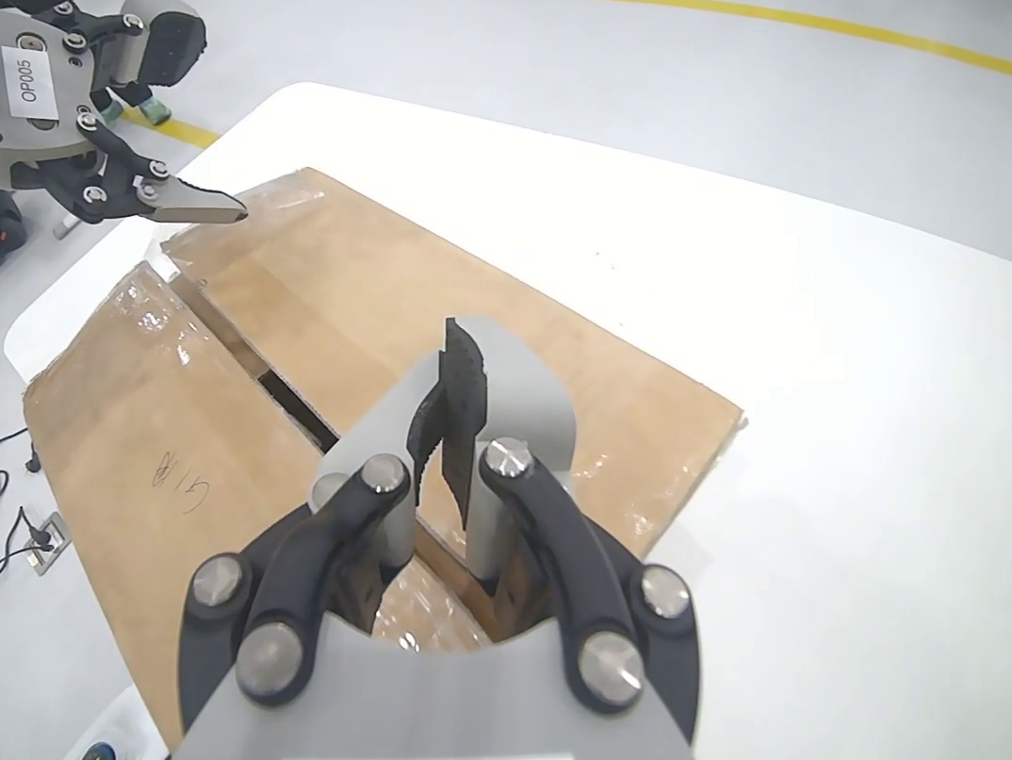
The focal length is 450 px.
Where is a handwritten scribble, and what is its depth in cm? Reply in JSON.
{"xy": [179, 475], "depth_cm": 20.6}
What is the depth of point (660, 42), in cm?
161.8
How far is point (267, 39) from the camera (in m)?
2.293
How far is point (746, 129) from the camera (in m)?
1.315
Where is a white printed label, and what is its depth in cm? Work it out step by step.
Pixel: (28, 85)
Edges: (6, 86), (52, 79)
Apparent size = sqrt((52 - 6)**2 + (86 - 79)**2) = 47 px
Physical size ~ 1.8 cm
Distance = focal length * physical size / apparent size = 450 * 1.8 / 47 = 17.2 cm
